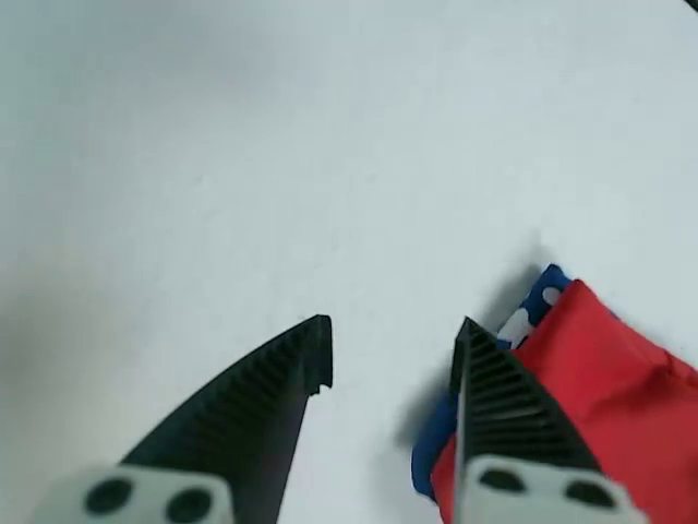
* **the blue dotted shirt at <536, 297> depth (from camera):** 277 millimetres.
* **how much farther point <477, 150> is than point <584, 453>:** 198 millimetres.
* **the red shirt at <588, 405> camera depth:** 269 millimetres.
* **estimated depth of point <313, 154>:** 268 millimetres.
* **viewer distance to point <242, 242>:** 263 millimetres.
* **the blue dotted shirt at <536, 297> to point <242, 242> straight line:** 165 millimetres.
